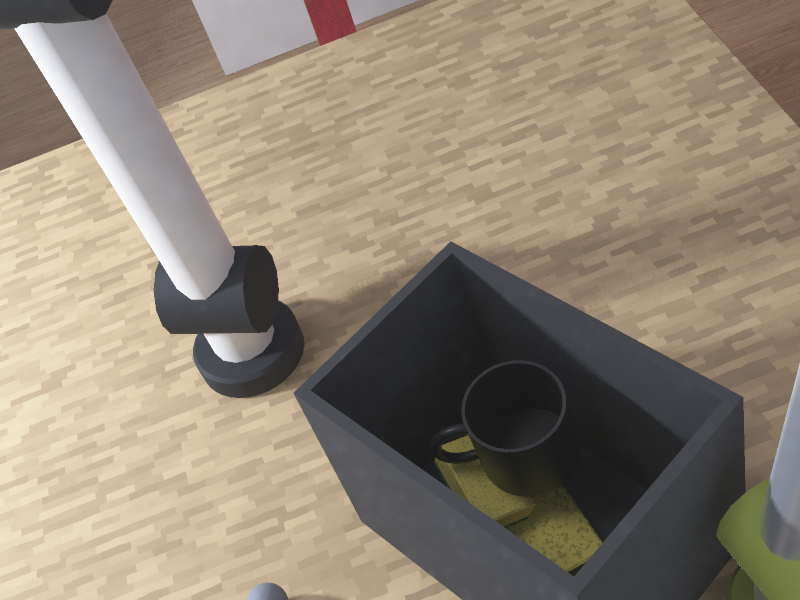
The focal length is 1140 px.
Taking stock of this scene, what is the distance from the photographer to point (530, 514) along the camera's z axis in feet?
3.432

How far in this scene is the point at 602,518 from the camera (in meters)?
1.054

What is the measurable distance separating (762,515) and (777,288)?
0.393 m

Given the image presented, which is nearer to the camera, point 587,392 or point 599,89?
point 587,392

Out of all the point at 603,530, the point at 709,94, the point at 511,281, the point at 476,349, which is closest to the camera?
the point at 511,281

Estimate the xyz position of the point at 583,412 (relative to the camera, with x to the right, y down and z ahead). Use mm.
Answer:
(169, 103, 1048)

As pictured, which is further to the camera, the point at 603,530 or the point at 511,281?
the point at 603,530

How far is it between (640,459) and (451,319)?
0.213m

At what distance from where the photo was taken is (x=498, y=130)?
1.433 metres

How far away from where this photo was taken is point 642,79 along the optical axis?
56.32 inches

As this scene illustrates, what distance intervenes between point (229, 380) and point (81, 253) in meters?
0.364

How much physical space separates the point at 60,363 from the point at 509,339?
588 mm

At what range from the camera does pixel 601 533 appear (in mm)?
1045

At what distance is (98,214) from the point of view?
1.515m

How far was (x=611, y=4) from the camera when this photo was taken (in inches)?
60.68

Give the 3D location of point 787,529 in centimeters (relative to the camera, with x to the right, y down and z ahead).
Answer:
(27.5, 16.3, 81.1)

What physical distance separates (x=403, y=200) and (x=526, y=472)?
1.682 feet

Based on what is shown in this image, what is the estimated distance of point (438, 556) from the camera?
0.988 meters

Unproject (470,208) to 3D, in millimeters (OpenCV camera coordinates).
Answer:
(84, -109, 1357)

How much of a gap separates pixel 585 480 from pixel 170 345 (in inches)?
20.51

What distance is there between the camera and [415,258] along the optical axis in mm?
1326

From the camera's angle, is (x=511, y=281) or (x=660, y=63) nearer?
(x=511, y=281)

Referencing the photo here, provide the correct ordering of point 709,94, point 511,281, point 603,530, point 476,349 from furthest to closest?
point 709,94
point 476,349
point 603,530
point 511,281
